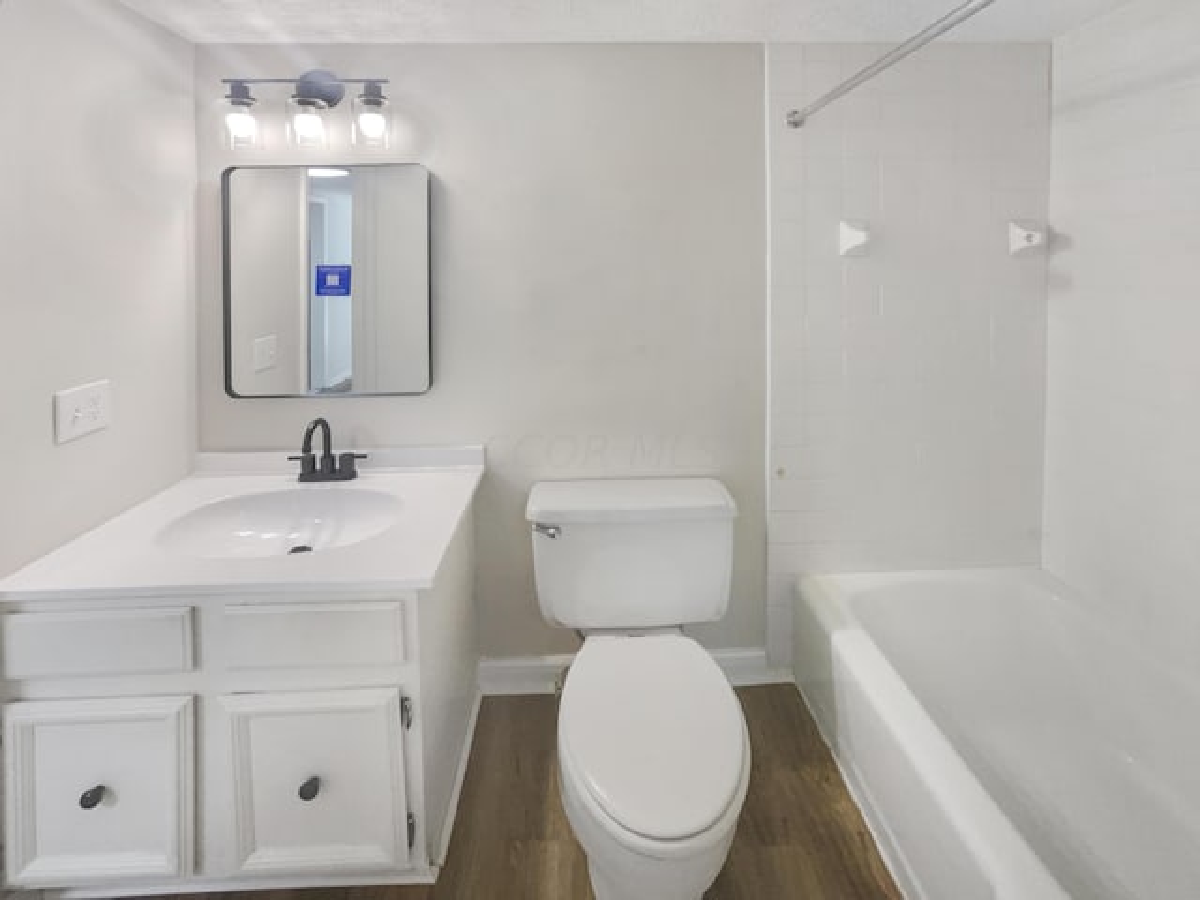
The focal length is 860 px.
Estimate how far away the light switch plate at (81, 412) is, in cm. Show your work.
Edge pixels: (108, 380), (56, 444)
Real size ≈ 18.0 cm
Size in the image = √((108 - 56)² + (444 - 380)²) = 82 px
Depth = focal length × real size / size in the image = 860 × 18.0 / 82 = 188.8 cm
